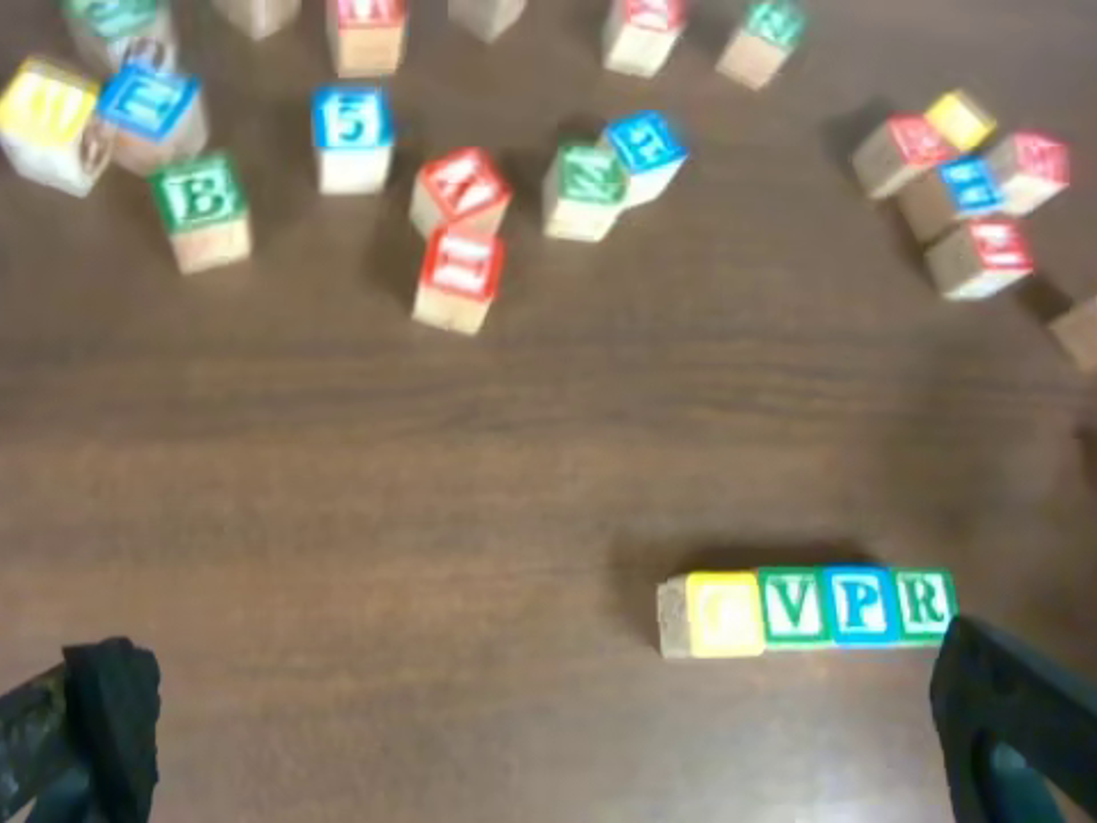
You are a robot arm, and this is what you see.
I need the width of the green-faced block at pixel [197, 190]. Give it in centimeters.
3
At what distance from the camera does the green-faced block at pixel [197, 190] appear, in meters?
0.29
